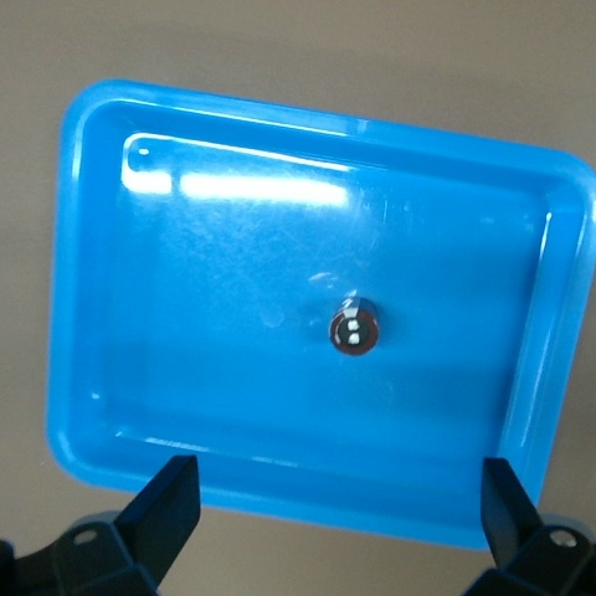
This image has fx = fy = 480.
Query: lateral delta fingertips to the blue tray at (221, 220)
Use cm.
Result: left by 8.9 centimeters
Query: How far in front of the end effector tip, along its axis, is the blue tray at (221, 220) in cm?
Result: 16.5 centimeters
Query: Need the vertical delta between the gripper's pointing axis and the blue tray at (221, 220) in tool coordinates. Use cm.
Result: up by 10.3 centimeters
